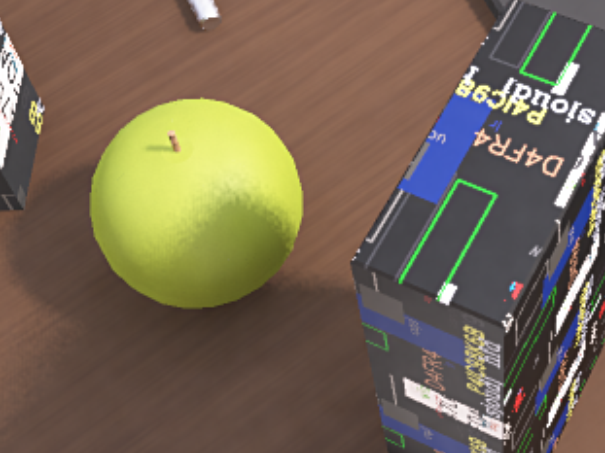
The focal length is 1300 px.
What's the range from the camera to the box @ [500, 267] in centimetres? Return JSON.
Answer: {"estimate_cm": 29.0}
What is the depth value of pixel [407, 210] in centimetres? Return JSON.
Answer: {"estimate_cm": 30.1}
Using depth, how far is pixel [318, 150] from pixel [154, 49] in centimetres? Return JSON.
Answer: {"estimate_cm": 9.1}
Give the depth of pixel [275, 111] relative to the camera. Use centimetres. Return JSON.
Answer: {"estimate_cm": 53.6}
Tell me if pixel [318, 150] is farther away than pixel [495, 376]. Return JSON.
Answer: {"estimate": true}
